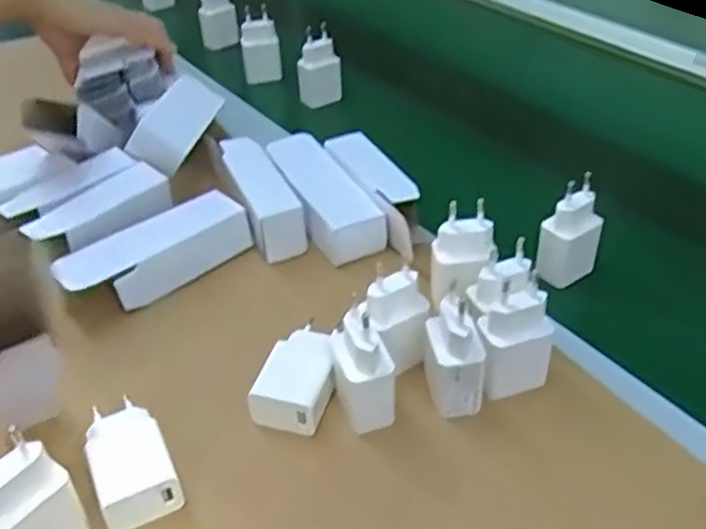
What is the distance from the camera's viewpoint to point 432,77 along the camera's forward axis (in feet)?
2.594

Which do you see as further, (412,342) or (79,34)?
(79,34)

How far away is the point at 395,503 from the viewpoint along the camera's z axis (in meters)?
0.392

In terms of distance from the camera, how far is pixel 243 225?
53.8 cm

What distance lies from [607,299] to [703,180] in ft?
0.562

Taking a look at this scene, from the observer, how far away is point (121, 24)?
2.356 ft

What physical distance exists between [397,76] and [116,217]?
372 mm

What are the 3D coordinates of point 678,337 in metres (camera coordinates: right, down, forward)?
(0.358, 0.080, 0.811)

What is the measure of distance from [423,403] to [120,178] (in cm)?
29.5

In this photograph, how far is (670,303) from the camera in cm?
81.5

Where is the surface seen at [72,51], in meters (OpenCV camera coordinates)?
(-0.276, -0.210, 0.726)

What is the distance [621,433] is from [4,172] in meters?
0.484

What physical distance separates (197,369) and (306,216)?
13.4 cm

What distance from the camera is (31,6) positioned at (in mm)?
666

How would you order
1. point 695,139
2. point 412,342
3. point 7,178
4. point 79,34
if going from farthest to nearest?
point 695,139 > point 79,34 > point 7,178 > point 412,342

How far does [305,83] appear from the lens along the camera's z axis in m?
0.764

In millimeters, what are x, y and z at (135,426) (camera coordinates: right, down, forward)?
(-119, 88, 401)

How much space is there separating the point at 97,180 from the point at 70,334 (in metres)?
0.140

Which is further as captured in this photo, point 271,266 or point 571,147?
point 571,147

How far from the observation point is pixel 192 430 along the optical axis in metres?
0.490

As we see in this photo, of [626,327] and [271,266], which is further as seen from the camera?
[626,327]

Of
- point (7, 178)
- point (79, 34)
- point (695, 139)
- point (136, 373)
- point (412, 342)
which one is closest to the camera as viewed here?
point (412, 342)

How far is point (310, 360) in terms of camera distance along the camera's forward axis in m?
0.431
